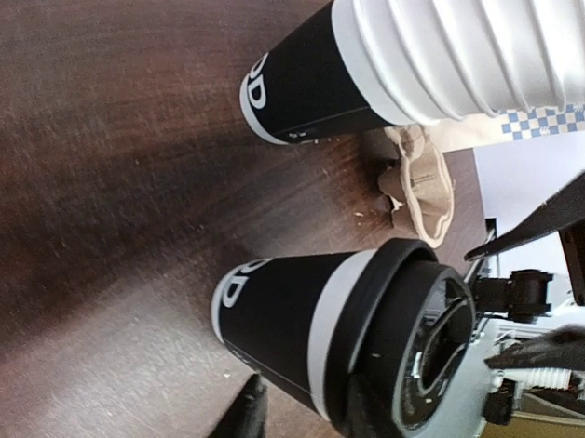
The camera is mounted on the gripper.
The surface at (387, 93) has a depth from the camera of 12.0 cm.
The distance between the camera and the surface at (265, 102) comes out to 17.4 cm.
Between the surface at (512, 9) and the surface at (176, 98), the nearer to the camera turns out to be the surface at (512, 9).
For the surface at (47, 200) versus the surface at (277, 165), closer to the camera is the surface at (47, 200).
The surface at (491, 73) lies at roughly 9.1 cm from the camera.
